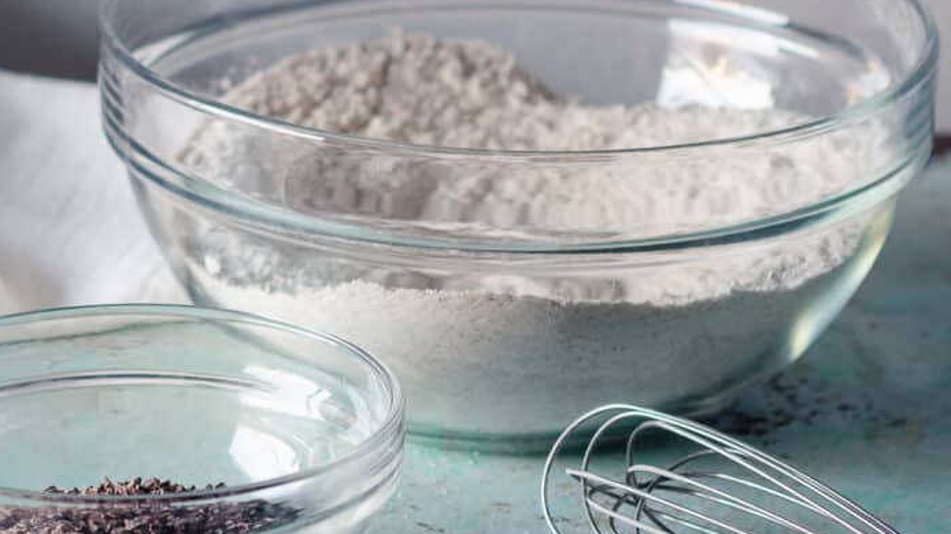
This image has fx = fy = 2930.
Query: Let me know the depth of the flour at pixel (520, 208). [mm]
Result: Close to 840mm.
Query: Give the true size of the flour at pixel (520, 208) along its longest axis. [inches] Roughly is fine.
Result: close to 7in
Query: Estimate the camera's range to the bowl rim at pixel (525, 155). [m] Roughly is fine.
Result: Around 0.75m.
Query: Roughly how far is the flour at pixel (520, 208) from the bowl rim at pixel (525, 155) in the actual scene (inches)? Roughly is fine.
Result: Just about 4in.
